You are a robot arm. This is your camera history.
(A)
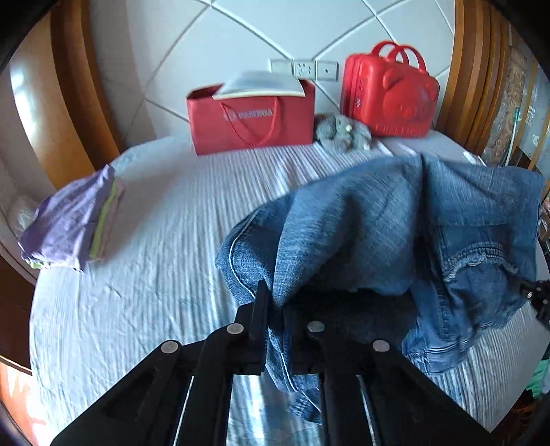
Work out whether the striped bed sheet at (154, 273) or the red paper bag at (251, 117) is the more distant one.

The red paper bag.

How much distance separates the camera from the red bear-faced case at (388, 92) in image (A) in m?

0.383 meters.

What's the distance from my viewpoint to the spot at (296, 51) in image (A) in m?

0.543 meters.

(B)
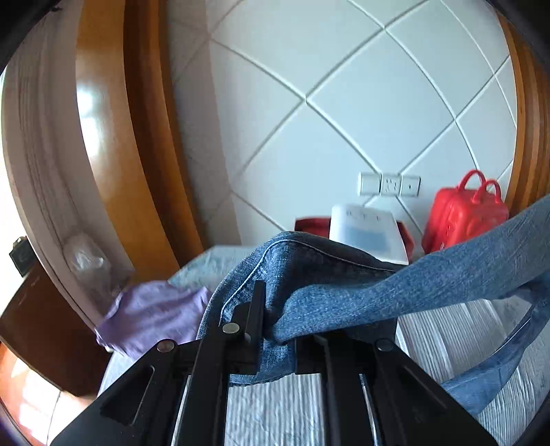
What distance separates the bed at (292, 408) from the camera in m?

0.276 meters.

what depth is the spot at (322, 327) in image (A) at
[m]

0.076 meters.

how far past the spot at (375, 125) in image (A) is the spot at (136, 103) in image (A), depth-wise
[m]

0.101 meters.

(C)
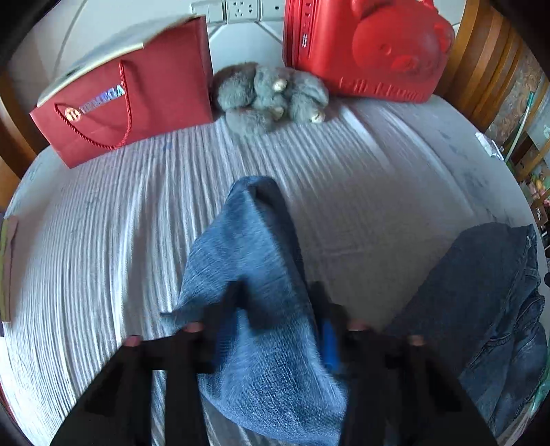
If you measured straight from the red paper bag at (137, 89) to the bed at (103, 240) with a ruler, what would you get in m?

0.163 meters.

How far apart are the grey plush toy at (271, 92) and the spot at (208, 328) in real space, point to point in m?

0.243 meters.

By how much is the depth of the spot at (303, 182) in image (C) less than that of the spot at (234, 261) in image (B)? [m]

0.431 meters.

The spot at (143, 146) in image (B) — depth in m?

0.582 meters.

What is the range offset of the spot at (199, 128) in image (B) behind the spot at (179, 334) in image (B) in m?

0.279 meters.

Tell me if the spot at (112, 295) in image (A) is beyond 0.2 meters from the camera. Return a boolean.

True

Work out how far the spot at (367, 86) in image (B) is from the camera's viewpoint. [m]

0.505 meters.

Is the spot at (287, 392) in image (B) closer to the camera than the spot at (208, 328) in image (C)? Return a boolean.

False

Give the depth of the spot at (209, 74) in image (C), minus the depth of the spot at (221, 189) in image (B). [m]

-0.566 meters.

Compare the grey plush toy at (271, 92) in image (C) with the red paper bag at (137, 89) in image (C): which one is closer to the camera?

The red paper bag.

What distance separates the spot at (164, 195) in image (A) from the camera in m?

0.377 meters.

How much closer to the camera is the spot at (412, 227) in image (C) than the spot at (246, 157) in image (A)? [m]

0.259 meters.

